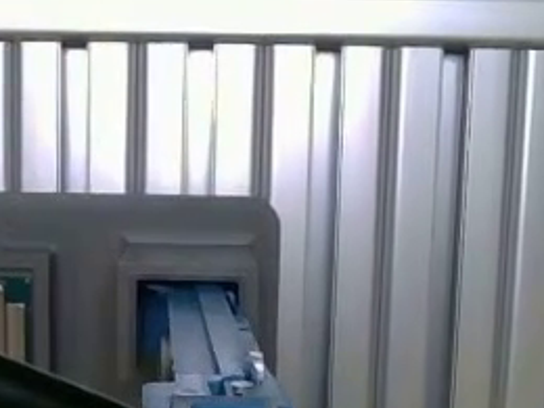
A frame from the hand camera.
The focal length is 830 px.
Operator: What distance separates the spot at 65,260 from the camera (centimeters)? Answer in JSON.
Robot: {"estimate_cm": 25.2}
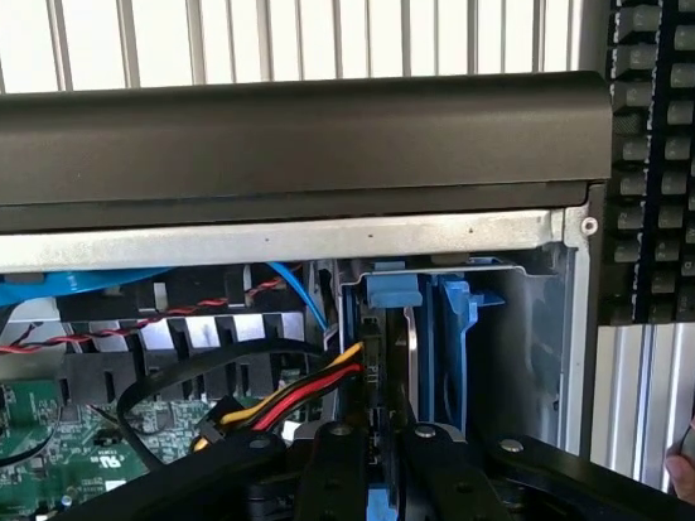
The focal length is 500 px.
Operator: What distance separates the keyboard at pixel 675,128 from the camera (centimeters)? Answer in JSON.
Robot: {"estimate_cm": 27.9}
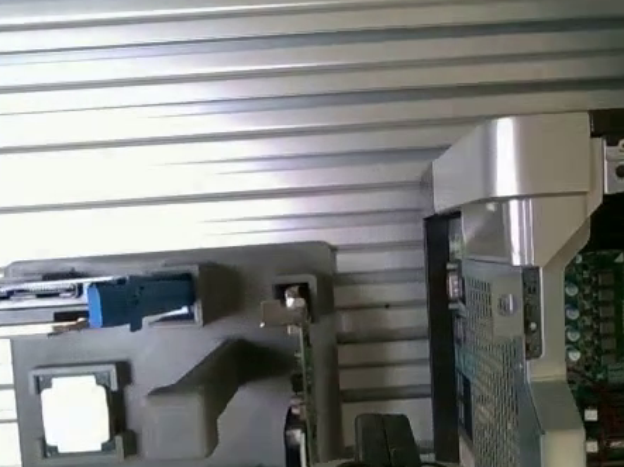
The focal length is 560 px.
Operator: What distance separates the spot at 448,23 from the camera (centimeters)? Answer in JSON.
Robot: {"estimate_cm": 37.3}
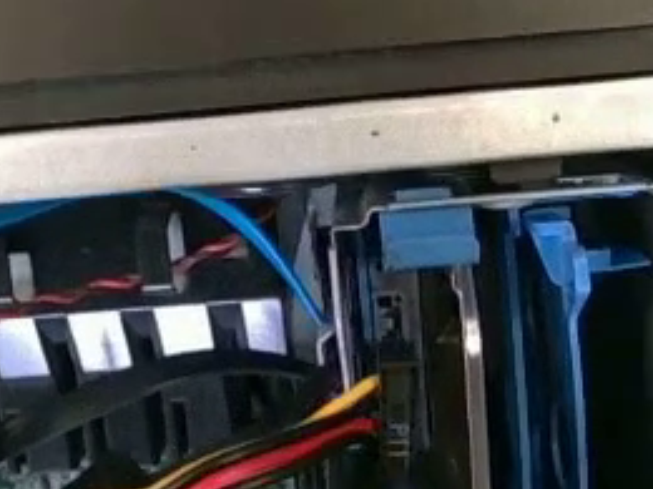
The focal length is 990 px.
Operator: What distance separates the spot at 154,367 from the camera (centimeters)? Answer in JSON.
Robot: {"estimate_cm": 23.4}
